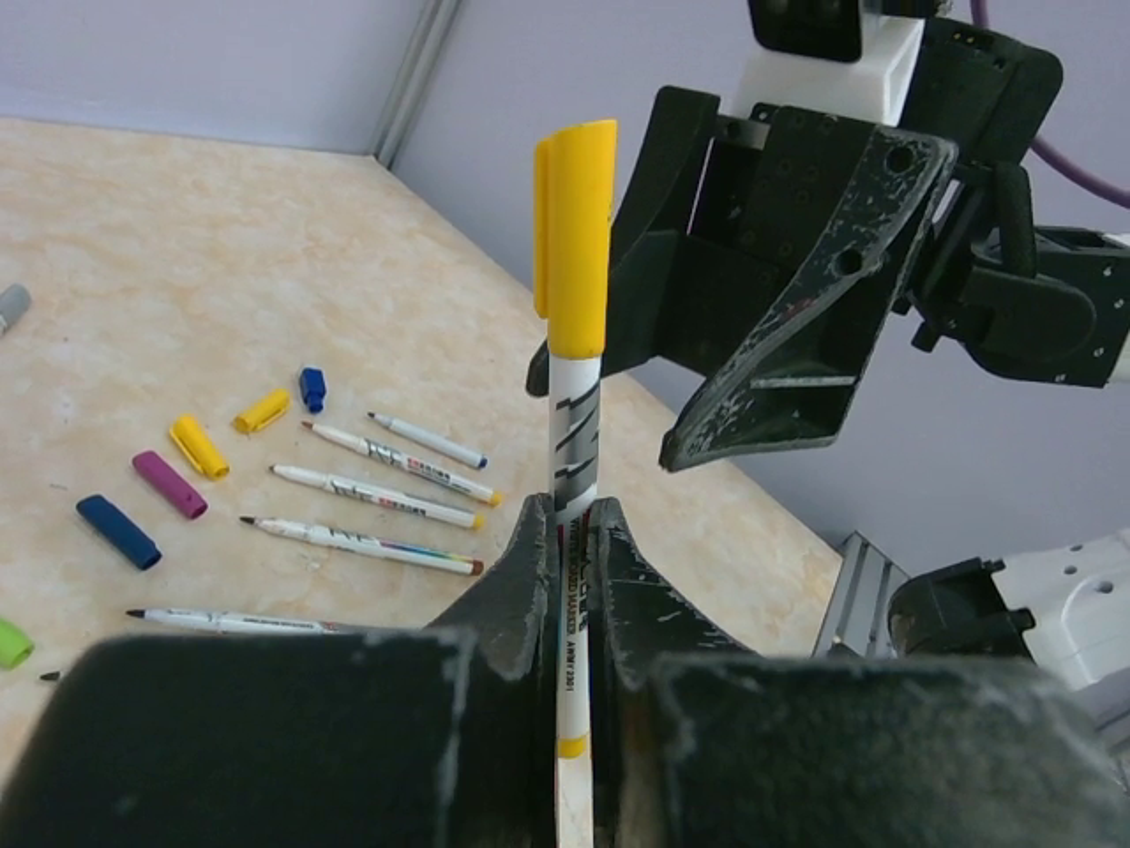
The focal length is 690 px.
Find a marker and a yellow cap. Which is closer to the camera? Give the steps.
Marker: pixel (315, 534), depth ≈ 36.5 cm
Yellow cap: pixel (574, 159), depth ≈ 11.5 cm
Comparison: 11.5 < 36.5
Answer: yellow cap
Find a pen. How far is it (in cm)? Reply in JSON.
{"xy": [336, 484], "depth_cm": 39.9}
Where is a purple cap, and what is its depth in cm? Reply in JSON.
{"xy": [150, 467], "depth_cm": 34.0}
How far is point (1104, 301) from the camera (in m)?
0.280
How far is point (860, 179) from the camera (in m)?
0.206
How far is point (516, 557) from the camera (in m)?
0.106
